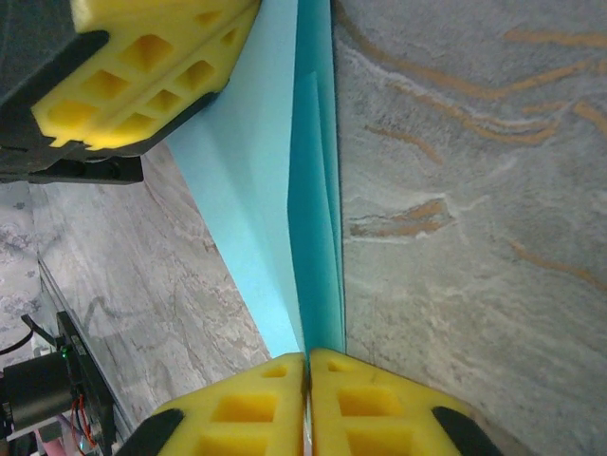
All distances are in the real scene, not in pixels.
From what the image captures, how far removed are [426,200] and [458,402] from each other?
3.8 cm

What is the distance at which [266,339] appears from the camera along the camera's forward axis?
0.115 m

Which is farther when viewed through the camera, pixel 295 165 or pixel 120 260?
pixel 120 260

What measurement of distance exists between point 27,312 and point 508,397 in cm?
75.8

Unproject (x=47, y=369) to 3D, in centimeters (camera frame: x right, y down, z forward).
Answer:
(-25.5, 13.9, 36.3)

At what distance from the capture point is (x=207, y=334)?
0.151 metres

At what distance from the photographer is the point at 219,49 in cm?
9.2

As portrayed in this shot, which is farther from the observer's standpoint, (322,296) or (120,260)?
(120,260)

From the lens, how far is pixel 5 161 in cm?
8.9

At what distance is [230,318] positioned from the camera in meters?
0.133

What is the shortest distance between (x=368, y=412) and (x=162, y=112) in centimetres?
9.2

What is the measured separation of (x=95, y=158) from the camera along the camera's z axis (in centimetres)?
11.7

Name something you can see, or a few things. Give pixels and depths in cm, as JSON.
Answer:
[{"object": "stacked layers", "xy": [309, 190], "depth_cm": 8.9}]

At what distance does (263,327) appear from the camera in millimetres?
115

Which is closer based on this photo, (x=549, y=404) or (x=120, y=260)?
(x=549, y=404)

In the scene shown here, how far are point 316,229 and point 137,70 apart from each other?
0.054 metres

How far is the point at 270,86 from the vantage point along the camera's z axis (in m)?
0.092

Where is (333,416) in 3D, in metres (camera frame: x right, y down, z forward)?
(0.005, 0.031, 0.062)
